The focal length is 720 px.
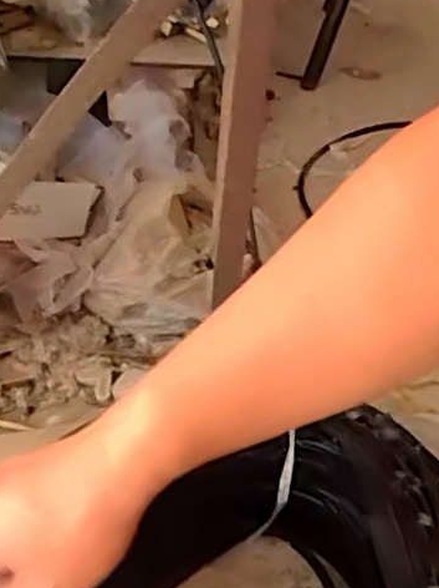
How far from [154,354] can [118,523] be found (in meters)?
0.438

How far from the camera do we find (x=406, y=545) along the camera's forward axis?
553mm

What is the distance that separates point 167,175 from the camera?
3.281ft

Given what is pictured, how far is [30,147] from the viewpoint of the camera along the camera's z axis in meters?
0.617

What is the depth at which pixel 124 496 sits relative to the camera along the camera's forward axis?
1.244 feet

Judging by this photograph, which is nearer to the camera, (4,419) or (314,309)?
(314,309)

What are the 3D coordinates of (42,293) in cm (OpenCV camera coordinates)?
(-20.2, -0.1, 81.0)

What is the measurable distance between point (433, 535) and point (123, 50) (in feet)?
1.447

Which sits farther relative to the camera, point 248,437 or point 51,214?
point 51,214

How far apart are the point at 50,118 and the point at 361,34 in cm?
114.5

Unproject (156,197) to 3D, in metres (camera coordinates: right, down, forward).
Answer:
(-0.076, -0.115, 0.848)

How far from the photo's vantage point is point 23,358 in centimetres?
78.8

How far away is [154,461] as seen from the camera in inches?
14.90

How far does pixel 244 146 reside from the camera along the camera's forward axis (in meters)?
0.640

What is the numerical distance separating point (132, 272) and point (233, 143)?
0.228 meters

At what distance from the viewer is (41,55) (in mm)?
911

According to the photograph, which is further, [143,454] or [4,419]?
[4,419]

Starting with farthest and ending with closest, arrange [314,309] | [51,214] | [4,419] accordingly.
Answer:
[51,214] → [4,419] → [314,309]

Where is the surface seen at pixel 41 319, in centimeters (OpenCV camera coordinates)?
(-20.6, 2.9, 82.0)

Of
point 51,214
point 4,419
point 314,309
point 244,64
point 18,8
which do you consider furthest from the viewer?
point 18,8

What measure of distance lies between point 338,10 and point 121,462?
1095 millimetres

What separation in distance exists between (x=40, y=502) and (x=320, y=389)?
6.25 inches

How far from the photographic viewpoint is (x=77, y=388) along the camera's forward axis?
0.791m
